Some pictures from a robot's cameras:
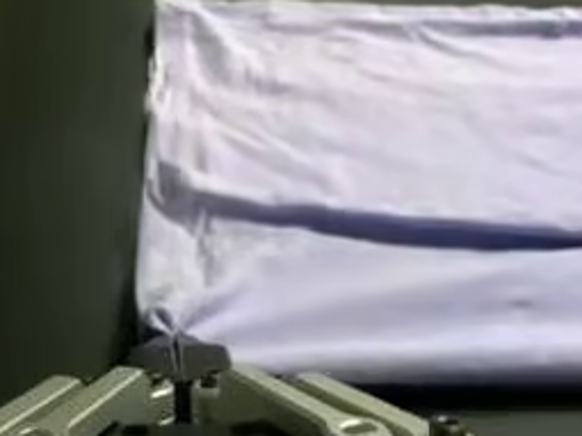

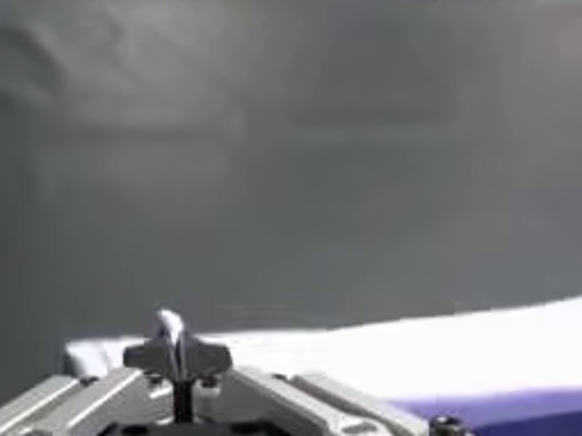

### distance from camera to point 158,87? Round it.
About 45 cm

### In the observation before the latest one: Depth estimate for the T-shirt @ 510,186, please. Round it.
About 34 cm

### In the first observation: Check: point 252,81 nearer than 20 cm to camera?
No

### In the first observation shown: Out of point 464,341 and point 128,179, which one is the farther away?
Point 128,179

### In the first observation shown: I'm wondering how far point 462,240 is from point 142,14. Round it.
About 26 cm

